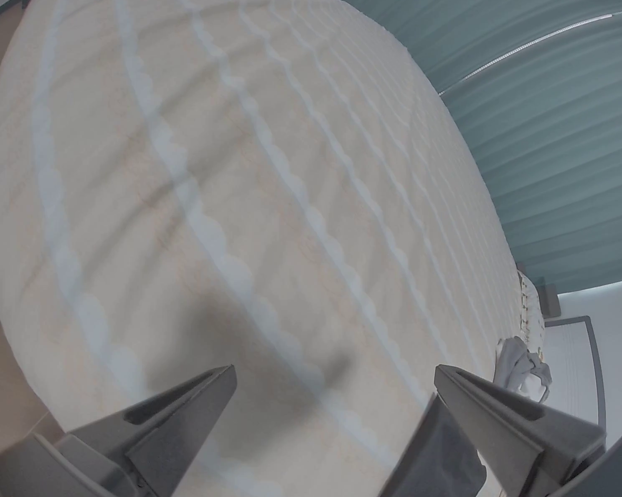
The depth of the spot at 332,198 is 19 centimetres.
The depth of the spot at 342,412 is 13 centimetres.
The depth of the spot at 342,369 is 15 centimetres.
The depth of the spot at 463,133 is 110 centimetres.
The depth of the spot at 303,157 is 18 centimetres.
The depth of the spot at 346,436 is 13 centimetres.
